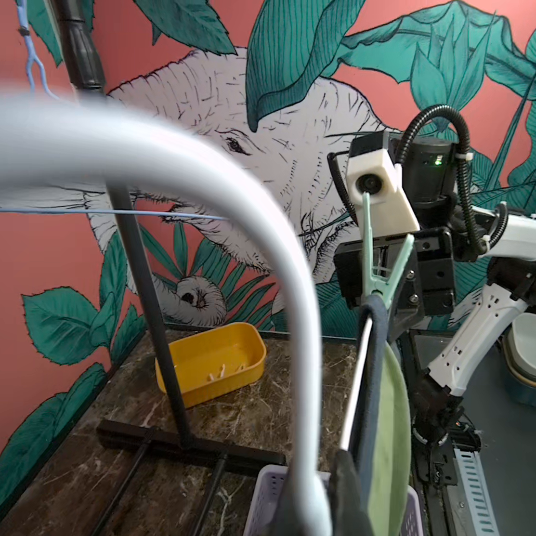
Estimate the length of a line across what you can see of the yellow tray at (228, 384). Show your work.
Physical size ≈ 16.5 cm
Edges: (210, 330), (230, 391)
Size in the image = √((230 - 210)² + (391 - 330)²) = 64 px
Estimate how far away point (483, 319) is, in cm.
55.7
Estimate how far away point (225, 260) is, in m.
0.901
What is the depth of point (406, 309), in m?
0.269
